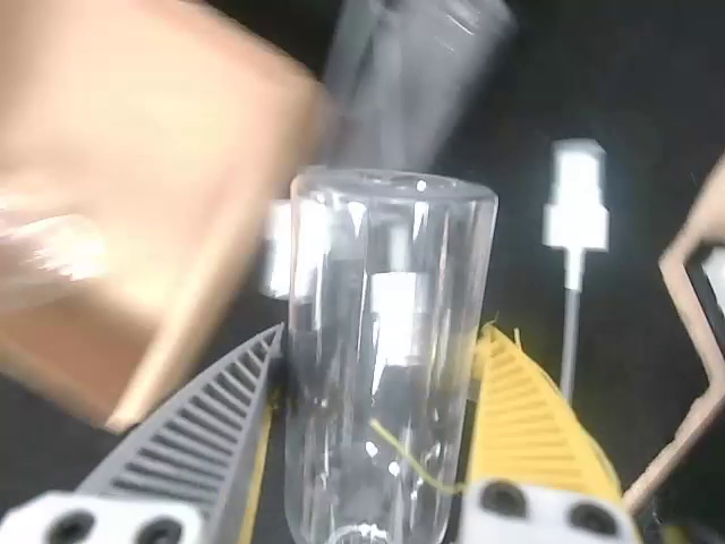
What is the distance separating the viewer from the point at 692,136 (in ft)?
0.70

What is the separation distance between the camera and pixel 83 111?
242 millimetres

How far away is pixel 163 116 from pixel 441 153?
0.416ft

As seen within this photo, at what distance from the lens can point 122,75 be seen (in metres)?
0.24

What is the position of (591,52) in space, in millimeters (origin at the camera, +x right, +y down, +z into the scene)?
(99, -88, 212)

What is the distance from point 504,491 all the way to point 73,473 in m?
0.26

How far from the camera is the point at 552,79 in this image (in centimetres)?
21.5

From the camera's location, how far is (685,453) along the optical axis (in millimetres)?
227

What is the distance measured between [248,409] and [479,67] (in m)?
0.18

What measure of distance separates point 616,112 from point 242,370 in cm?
18.9

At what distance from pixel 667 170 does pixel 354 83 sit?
13.6 centimetres

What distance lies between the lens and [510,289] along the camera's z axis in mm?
228

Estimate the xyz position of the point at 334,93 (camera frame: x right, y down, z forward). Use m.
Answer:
(-0.007, -0.074, 0.222)

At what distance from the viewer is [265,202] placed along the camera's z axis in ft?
0.67

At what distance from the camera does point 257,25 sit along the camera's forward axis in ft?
0.74

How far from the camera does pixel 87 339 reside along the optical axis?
9.51 inches

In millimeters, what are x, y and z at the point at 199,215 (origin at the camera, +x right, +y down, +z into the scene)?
(-70, -23, 241)

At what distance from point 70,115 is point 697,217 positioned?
11.10 inches
